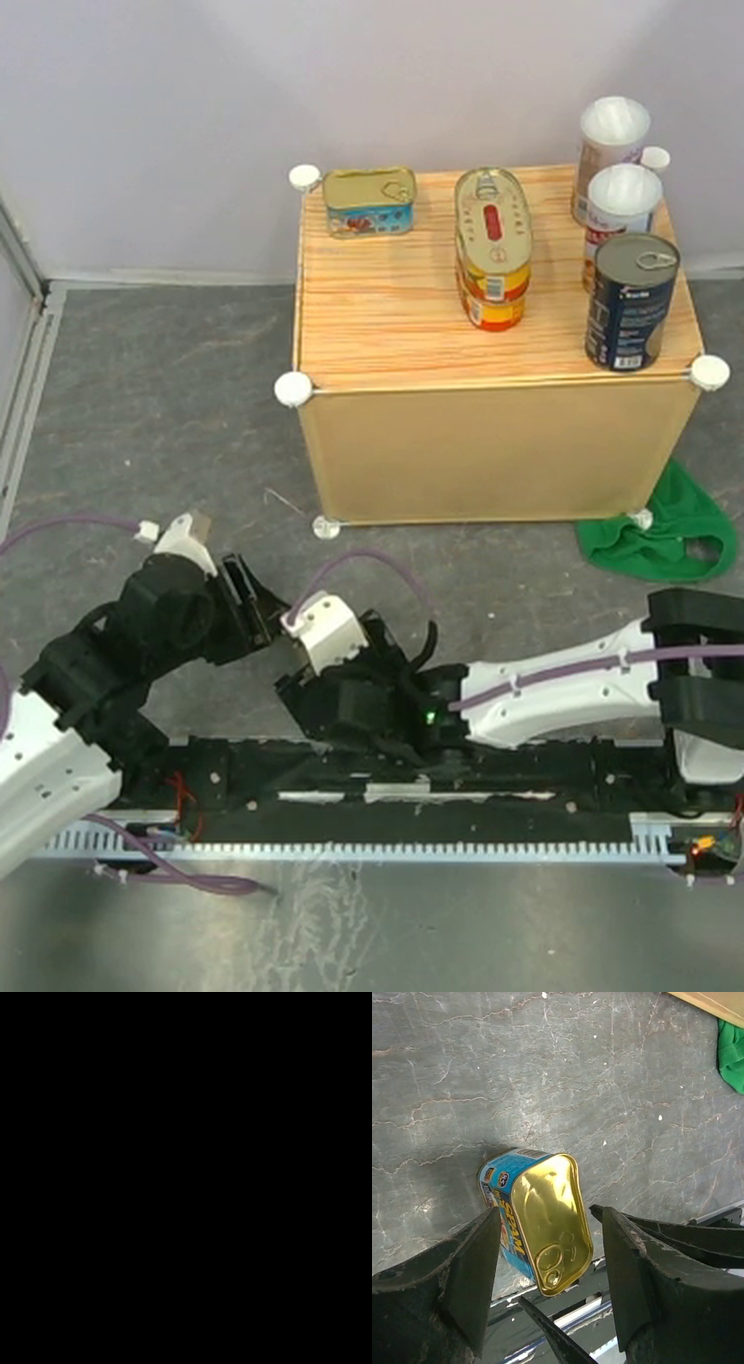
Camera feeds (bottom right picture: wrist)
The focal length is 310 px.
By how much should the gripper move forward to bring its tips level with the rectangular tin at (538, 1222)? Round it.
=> Approx. 1 inch.
